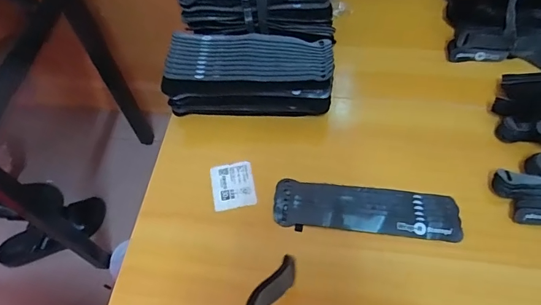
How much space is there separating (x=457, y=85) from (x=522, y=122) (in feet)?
0.324

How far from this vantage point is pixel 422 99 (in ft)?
1.790

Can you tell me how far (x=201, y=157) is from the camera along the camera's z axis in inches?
20.56

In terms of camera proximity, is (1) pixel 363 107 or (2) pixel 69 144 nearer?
(1) pixel 363 107

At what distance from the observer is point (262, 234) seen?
1.531 ft

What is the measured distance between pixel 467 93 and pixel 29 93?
3.675ft

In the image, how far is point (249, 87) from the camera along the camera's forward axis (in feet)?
1.609

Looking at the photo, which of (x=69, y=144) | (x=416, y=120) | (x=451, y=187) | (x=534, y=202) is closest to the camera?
(x=534, y=202)

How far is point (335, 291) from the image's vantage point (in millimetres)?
431

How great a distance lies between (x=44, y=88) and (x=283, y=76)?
95.8cm

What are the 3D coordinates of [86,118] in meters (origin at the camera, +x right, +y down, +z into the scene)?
(-0.582, -0.107, 1.260)

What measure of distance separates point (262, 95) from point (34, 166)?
3.209ft

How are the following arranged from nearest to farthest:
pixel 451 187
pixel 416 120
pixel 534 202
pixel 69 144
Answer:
pixel 534 202
pixel 451 187
pixel 416 120
pixel 69 144

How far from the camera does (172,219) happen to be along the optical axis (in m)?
0.467

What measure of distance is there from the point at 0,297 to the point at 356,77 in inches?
39.36

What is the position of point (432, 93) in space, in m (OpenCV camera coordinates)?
(0.222, -0.081, 0.545)

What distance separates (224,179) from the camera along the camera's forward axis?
0.478m

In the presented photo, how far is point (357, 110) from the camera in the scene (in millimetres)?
574

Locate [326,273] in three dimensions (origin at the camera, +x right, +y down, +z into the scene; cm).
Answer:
(6.1, 13.2, 43.8)

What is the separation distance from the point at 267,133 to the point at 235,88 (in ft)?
0.341

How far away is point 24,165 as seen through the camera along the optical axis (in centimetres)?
115.8

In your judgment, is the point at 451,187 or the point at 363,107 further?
the point at 363,107
